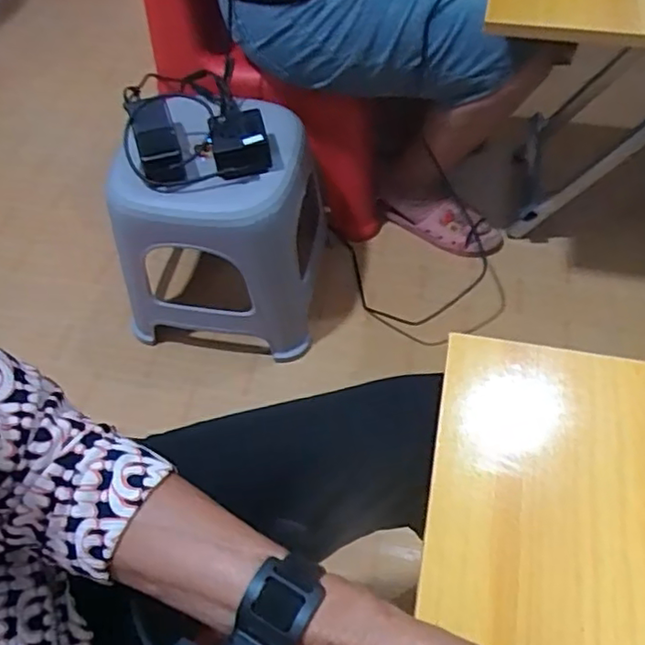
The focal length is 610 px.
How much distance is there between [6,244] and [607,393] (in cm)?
119.4

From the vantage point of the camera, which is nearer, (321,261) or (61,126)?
(321,261)

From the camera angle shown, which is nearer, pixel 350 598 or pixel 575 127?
pixel 350 598

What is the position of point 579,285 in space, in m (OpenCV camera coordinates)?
(0.454, -0.065, 1.087)

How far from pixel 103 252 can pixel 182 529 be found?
957mm

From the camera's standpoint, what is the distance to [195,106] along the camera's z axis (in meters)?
0.897

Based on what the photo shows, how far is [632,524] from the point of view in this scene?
356 mm

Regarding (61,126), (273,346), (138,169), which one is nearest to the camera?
(138,169)

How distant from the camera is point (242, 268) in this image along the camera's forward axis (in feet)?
2.873

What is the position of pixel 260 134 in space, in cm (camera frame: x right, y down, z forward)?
(-8.2, -24.6, 81.4)

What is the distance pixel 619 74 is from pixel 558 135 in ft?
0.551

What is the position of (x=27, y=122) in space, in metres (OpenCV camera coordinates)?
(-0.741, -0.503, 1.562)

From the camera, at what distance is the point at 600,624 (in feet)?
1.065

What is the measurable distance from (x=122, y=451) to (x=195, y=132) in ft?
2.187

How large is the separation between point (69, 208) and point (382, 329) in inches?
28.93

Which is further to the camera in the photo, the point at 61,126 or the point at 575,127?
the point at 61,126

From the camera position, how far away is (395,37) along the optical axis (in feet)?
2.720

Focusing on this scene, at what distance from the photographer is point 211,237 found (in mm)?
839

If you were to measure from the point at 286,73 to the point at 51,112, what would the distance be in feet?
3.053

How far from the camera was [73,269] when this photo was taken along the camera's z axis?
3.878 ft

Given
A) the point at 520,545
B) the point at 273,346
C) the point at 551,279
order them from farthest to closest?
the point at 551,279, the point at 273,346, the point at 520,545

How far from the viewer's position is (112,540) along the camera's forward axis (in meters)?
0.329

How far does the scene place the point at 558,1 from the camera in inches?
32.18
